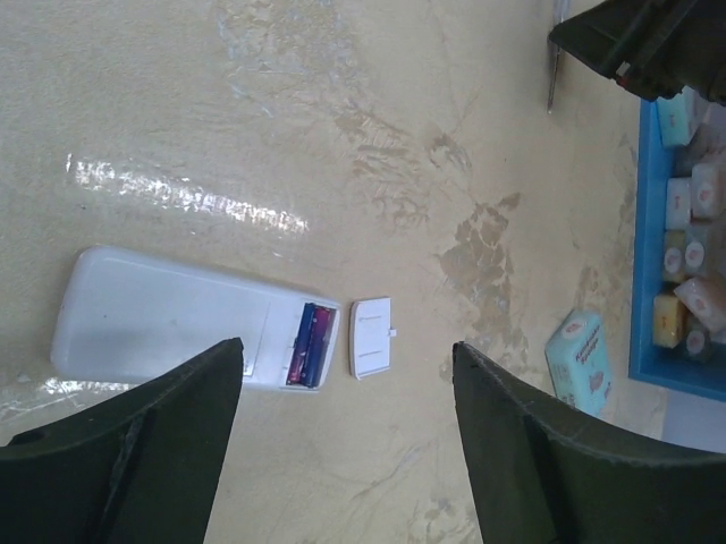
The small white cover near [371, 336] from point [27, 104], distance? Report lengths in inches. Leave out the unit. 8.1
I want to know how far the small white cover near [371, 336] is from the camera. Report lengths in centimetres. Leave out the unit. 28.6
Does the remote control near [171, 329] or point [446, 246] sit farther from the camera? point [446, 246]
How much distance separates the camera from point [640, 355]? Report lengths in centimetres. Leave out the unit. 59.0
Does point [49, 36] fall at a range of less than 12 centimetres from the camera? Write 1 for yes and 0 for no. 0
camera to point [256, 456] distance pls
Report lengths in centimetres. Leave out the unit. 24.2
